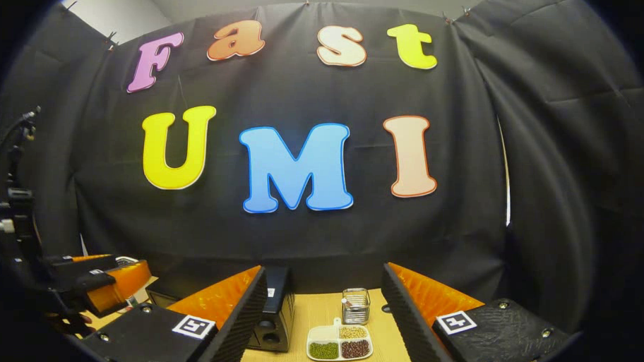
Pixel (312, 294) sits 692 mm from the camera.
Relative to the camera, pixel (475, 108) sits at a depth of 691 mm.
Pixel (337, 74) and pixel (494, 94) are 641 mm apart.
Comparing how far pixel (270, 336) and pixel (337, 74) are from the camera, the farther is pixel (337, 74).
